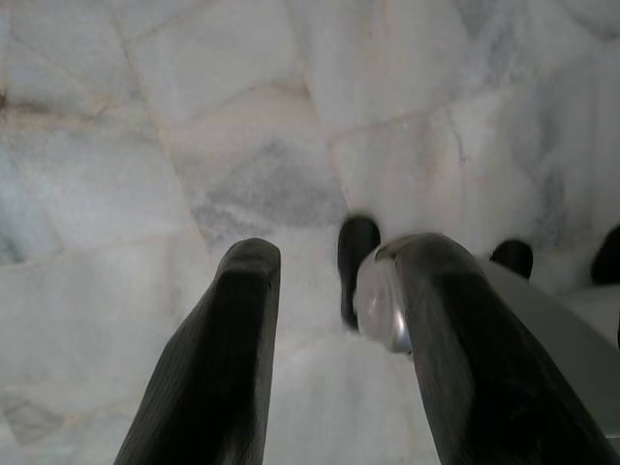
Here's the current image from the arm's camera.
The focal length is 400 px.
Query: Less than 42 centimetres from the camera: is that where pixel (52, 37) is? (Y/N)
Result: N
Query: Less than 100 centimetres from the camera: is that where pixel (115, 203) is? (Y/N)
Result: Y
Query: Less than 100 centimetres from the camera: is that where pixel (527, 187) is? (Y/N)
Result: Y
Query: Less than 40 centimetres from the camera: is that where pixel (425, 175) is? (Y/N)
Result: N
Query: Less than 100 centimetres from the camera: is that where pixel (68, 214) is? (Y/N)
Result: Y
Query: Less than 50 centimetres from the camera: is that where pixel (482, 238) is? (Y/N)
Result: N
